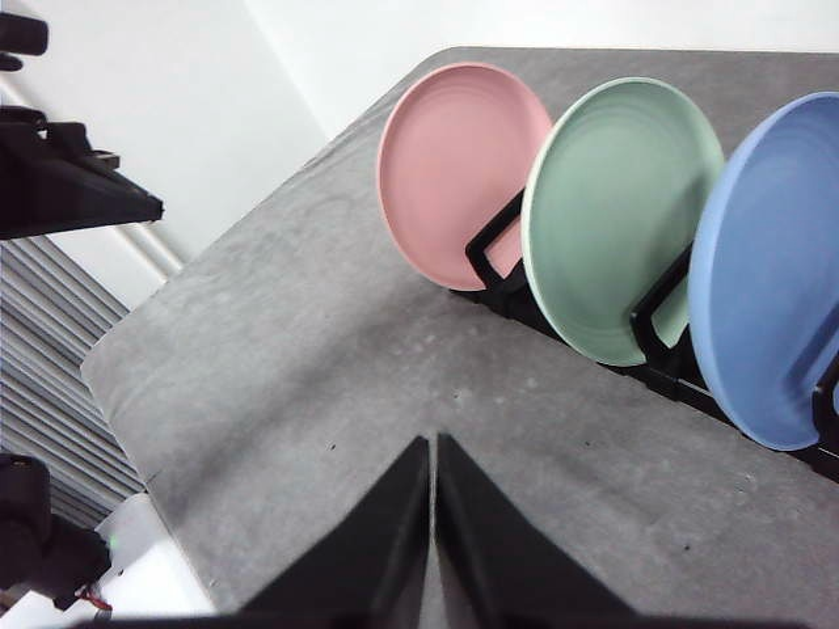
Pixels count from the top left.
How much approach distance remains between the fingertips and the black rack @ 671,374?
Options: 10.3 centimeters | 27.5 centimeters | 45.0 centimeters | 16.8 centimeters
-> 27.5 centimeters
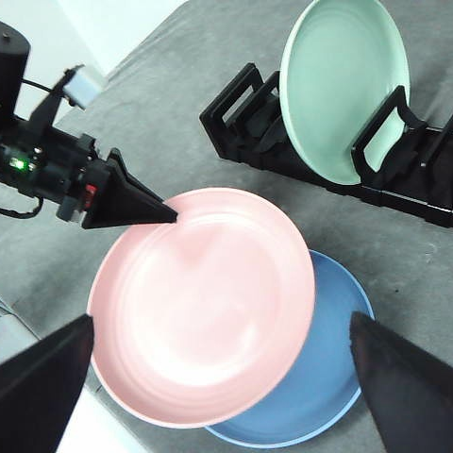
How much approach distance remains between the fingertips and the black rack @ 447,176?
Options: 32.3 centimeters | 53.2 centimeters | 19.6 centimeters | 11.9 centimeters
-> 32.3 centimeters
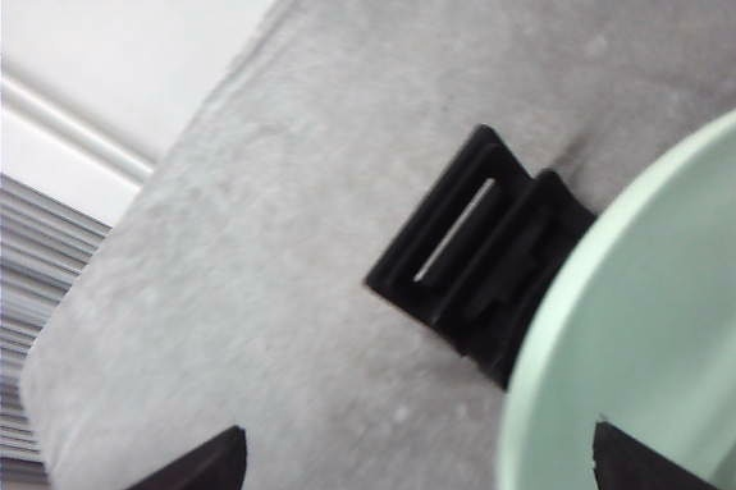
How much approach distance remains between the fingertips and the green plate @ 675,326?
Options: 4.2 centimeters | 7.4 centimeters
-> 7.4 centimeters
